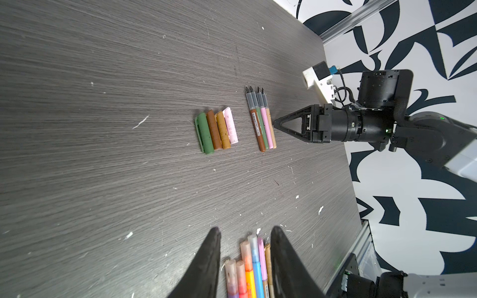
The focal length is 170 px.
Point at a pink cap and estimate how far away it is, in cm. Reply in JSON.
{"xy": [227, 112], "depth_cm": 27.9}
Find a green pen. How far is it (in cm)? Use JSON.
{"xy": [254, 95], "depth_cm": 33.0}
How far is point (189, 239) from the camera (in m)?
0.21
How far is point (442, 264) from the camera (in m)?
0.53
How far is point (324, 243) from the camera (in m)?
0.43
